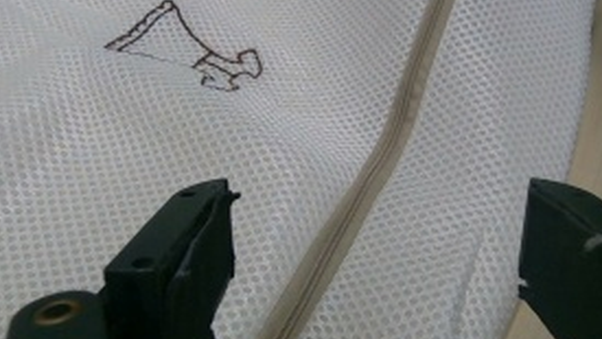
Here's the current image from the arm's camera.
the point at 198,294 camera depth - 80 mm
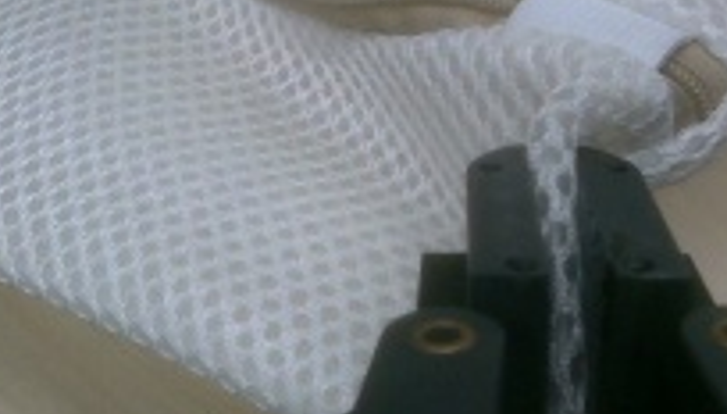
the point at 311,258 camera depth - 118 mm
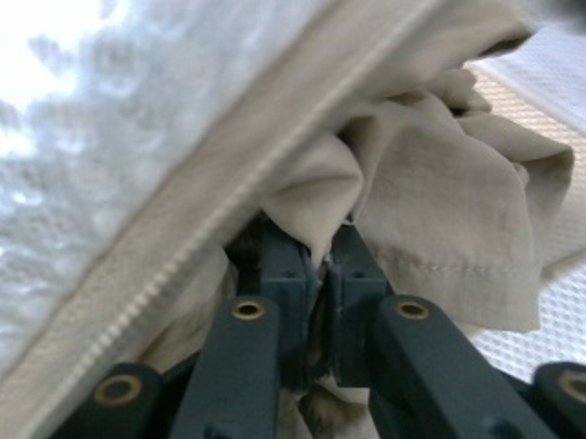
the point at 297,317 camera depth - 77 mm
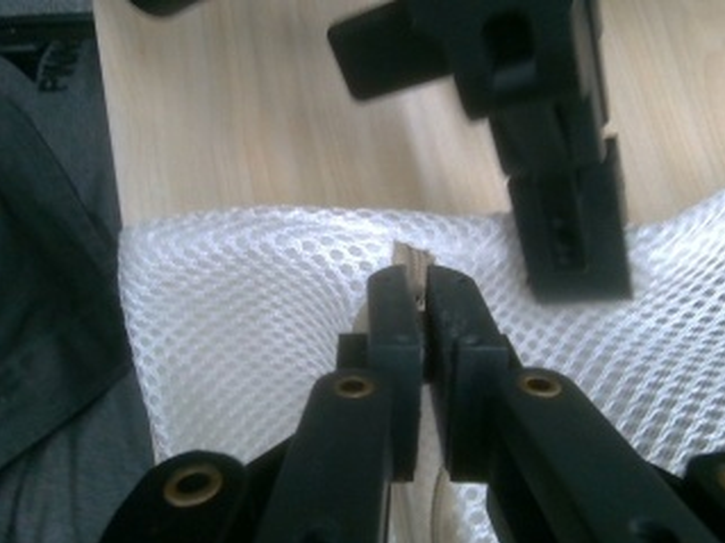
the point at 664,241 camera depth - 156 mm
